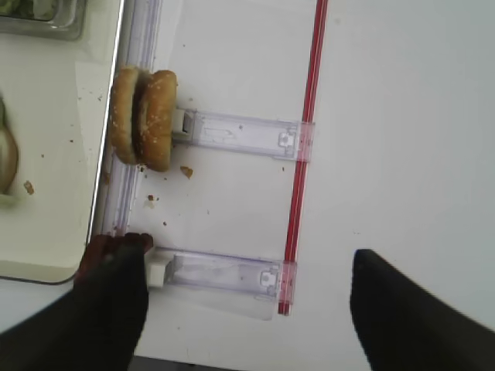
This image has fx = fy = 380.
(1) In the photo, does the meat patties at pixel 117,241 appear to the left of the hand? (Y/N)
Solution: Y
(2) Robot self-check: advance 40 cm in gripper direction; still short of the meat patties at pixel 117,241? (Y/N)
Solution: N
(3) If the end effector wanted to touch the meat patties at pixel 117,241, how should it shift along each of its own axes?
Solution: 11.0 cm to the left; 9.6 cm down; 17.8 cm forward
